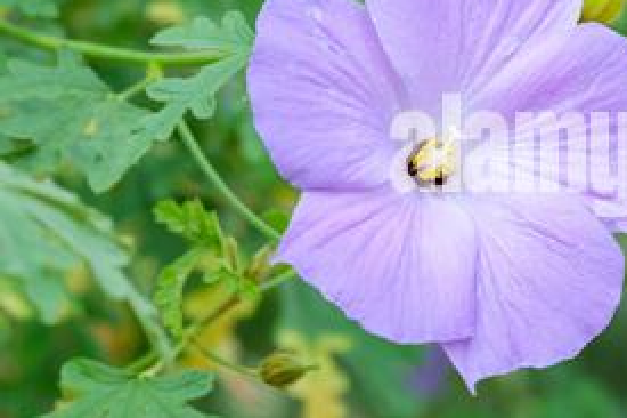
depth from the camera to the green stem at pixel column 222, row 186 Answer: 440 mm
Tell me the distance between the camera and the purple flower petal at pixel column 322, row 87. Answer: 429 mm
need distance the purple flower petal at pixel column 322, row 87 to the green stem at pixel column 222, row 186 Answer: 25 mm
